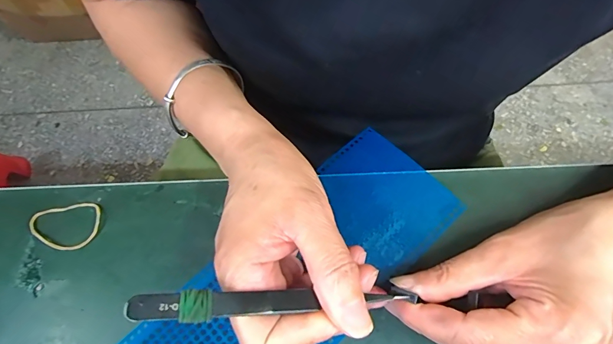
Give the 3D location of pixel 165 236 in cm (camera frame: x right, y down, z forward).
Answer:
(-9.4, 4.3, 24.9)

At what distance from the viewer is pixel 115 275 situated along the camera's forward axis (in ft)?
0.79

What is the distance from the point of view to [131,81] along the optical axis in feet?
4.10

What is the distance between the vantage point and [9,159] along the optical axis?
1.09m

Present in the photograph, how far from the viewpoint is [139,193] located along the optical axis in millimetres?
261

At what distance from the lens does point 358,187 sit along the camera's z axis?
0.26m

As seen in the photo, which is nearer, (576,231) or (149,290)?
(576,231)

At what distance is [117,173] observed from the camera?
1.10 meters

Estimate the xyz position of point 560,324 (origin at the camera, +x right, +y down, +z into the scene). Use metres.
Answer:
(0.106, 0.064, 0.156)

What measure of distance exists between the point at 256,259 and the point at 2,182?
1.18 metres

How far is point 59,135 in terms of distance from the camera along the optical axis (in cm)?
118.2

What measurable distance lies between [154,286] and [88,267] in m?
0.05

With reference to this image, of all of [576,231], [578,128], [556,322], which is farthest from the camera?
[578,128]

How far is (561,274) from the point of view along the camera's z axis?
170 millimetres

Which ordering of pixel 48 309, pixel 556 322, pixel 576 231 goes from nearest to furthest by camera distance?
pixel 556 322
pixel 576 231
pixel 48 309

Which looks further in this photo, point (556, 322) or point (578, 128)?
point (578, 128)

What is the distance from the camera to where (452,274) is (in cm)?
19.5

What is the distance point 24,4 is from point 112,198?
1.22 metres

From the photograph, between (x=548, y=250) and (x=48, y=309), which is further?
(x=48, y=309)

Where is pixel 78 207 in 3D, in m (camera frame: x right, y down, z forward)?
(-0.157, 0.024, 0.258)

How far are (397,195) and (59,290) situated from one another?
8.96 inches

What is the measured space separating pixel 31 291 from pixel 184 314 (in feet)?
0.51

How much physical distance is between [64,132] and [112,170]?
0.24 meters
